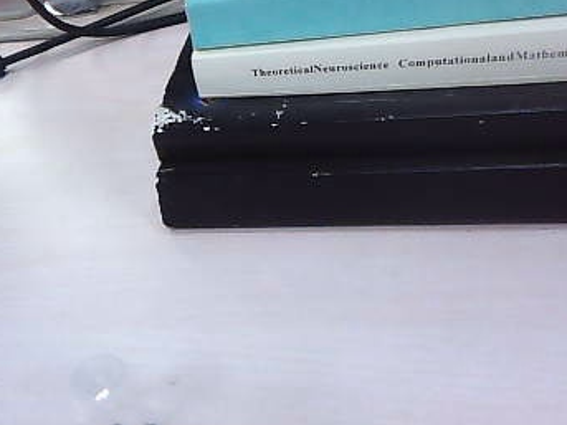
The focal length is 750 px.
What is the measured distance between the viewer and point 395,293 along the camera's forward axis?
0.300m

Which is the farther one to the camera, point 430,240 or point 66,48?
point 66,48

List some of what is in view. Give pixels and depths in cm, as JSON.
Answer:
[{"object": "lid", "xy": [98, 381], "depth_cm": 28.2}]

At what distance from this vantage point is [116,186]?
37.9 centimetres

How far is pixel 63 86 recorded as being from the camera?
47.5 centimetres

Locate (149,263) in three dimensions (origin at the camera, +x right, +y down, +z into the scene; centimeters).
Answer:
(-5.9, 2.3, 33.0)

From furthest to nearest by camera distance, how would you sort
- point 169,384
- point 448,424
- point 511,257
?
point 511,257
point 169,384
point 448,424

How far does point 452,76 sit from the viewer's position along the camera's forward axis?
1.036 feet

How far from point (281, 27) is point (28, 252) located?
15.6cm

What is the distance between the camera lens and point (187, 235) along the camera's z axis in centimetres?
34.2

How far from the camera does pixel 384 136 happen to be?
0.315 m

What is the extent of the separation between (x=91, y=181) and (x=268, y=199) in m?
0.109

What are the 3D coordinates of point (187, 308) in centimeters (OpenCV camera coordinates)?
(-3.9, 3.9, 30.6)

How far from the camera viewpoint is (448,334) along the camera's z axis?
282 millimetres

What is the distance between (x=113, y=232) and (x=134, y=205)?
0.019m

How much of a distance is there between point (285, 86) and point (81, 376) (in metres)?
0.146

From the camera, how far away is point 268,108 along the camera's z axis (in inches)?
12.77

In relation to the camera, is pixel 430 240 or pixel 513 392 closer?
pixel 513 392
